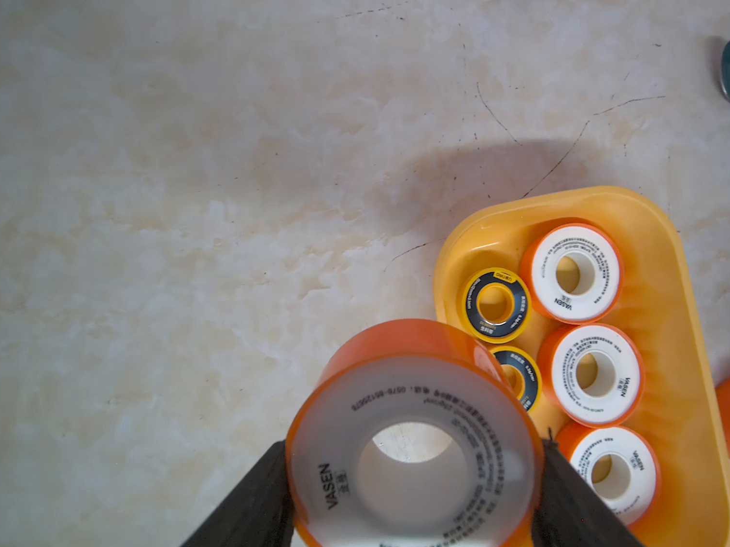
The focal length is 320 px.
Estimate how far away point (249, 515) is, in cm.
7.0
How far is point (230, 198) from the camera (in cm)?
26.4
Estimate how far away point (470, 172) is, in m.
0.27
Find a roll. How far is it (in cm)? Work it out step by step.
Pixel: (398, 523)
Opposite edges: (286, 449), (541, 447)
Size in the image = √((541 − 286)² + (449 − 447)²) = 255 px
Actual size ≈ 6.3 cm
Distance from the camera = focal length × actual size / size in the image = 320 × 6.3 / 255 = 7.9 cm
